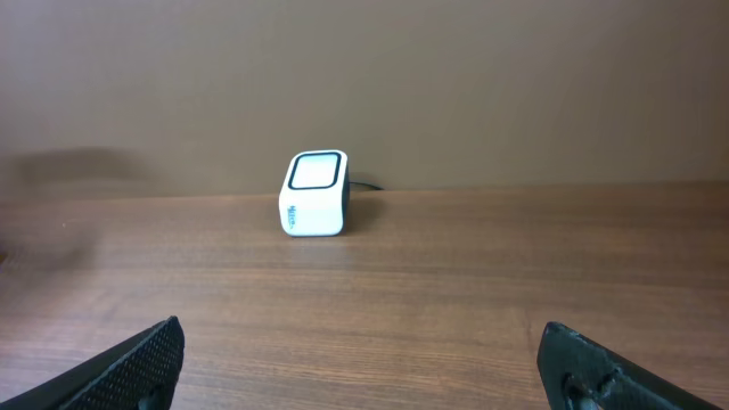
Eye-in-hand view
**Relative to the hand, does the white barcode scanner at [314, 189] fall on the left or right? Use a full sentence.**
With the gripper as reference, the white barcode scanner at [314, 189] sits to the left.

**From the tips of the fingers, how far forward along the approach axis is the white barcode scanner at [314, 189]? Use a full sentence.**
Depth-wise, along the approach, the white barcode scanner at [314, 189] lies in front of the fingers by 40.3 centimeters.

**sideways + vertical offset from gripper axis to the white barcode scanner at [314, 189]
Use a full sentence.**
The sideways and vertical offset from the gripper's axis to the white barcode scanner at [314, 189] is 6.7 centimeters to the left and 12.4 centimeters down.

